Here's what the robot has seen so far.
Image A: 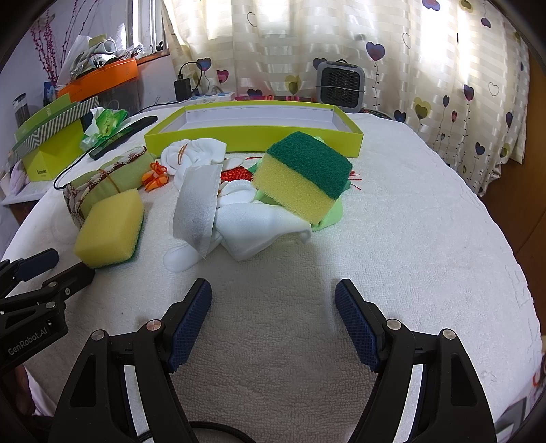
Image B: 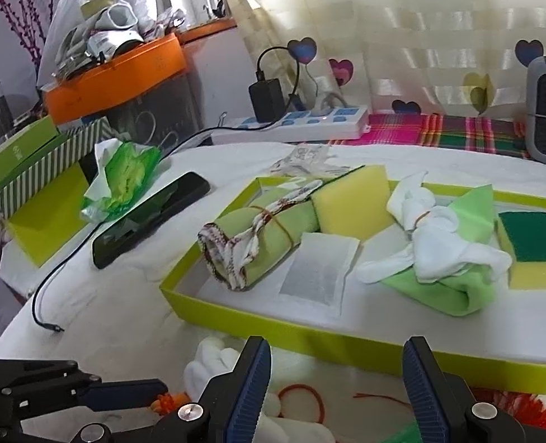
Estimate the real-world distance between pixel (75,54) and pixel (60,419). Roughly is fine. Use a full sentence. Pixel (60,419) lies at a distance from pixel (75,54) of about 56 centimeters.
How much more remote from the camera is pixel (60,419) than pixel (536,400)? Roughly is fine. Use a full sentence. Measured from the camera, pixel (60,419) sits behind pixel (536,400) by 8 centimeters.
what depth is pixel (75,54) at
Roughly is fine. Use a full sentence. Along the camera's viewing axis, pixel (75,54) is 49 centimeters out.
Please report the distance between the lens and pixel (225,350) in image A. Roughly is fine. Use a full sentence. The z-distance from the camera to pixel (225,350) in image A is 9 centimeters.
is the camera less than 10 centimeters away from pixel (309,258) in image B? No
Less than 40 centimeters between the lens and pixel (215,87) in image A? No
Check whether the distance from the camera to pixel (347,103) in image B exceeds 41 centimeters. Yes
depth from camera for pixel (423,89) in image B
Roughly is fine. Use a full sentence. The estimated depth of pixel (423,89) in image B from the camera is 46 centimeters.
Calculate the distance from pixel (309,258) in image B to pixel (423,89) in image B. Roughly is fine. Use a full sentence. Going straight from pixel (309,258) in image B to pixel (423,89) in image B covers 38 centimeters.
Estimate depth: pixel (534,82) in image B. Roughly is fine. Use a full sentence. The distance from the camera to pixel (534,82) in image B comes out to 28 centimeters.
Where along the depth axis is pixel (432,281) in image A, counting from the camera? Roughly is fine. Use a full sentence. The estimated depth of pixel (432,281) in image A from the camera is 12 centimeters.
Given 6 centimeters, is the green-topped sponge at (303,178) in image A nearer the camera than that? No
